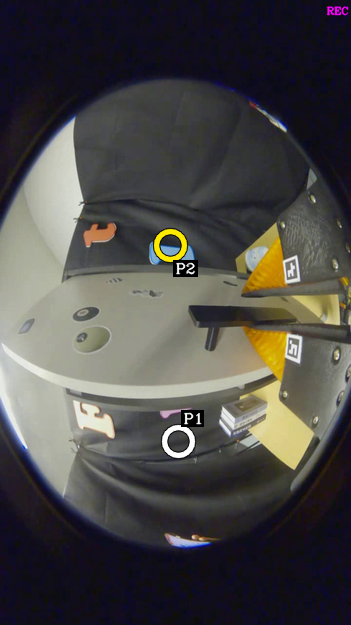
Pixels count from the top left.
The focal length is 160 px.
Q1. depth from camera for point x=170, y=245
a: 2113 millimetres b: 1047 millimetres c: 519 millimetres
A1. b

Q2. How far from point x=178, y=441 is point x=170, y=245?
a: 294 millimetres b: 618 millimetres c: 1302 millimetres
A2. c

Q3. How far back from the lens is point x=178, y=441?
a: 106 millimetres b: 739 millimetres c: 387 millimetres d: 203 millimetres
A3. b

